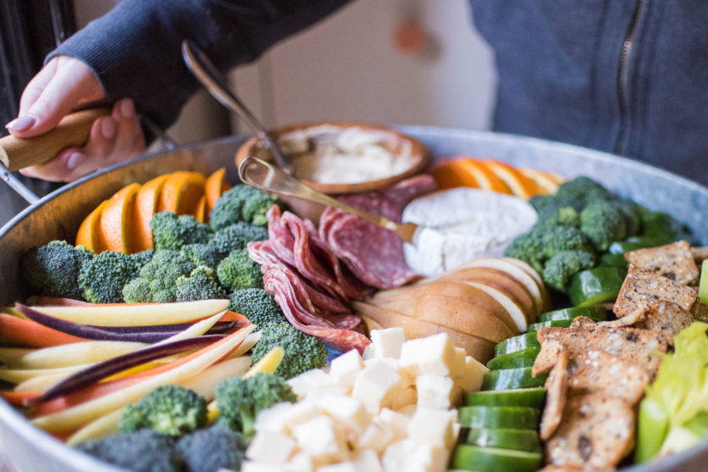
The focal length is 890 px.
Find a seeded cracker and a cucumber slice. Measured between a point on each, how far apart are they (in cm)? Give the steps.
Seeded cracker: at (593, 432), depth ≈ 45.4 cm
Cucumber slice: at (496, 460), depth ≈ 44.1 cm
Offset across the image ≈ 5.2 cm
Depth offset = 45.4 - 44.1 = 1.3 cm
Distance = √(offset across the image² + depth offset²) = √(5.2² + 1.3²) = 5.4 cm
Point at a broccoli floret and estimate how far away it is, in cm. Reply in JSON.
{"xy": [139, 453], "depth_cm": 43.3}
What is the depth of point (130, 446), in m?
0.438
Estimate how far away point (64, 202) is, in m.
0.620
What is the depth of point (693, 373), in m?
0.433
